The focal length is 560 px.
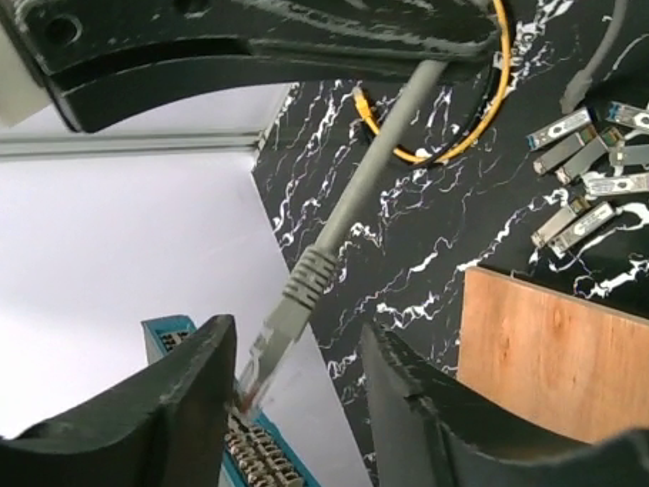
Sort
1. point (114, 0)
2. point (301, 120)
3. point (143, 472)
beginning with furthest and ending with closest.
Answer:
point (301, 120)
point (114, 0)
point (143, 472)

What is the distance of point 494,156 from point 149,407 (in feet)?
1.61

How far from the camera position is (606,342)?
1.436ft

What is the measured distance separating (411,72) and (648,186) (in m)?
0.32

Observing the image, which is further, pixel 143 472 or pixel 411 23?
pixel 411 23

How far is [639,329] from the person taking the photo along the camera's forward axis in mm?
415

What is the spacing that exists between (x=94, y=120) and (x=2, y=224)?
682mm

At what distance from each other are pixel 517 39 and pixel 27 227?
0.65 meters

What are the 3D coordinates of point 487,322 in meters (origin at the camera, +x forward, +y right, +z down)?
(0.542, 0.157, 0.076)

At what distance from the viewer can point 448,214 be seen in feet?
1.92

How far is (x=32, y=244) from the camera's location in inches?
29.21

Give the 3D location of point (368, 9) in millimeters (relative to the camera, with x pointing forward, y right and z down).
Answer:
(150, 12, -62)

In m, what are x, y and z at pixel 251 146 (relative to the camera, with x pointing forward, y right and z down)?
(0.992, -0.130, -0.172)

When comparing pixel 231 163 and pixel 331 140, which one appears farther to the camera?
pixel 231 163

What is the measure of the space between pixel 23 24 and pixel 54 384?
2.074 ft

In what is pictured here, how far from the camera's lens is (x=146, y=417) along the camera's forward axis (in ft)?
0.26

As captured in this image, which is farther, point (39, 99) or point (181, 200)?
point (181, 200)

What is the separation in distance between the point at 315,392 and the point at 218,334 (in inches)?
27.96

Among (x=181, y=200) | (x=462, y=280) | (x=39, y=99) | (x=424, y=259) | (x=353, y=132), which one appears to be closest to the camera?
(x=39, y=99)

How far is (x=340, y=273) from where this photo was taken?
0.78 meters

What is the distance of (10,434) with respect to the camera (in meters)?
0.61

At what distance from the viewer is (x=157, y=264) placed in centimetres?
80.9

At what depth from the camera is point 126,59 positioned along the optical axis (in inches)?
5.94
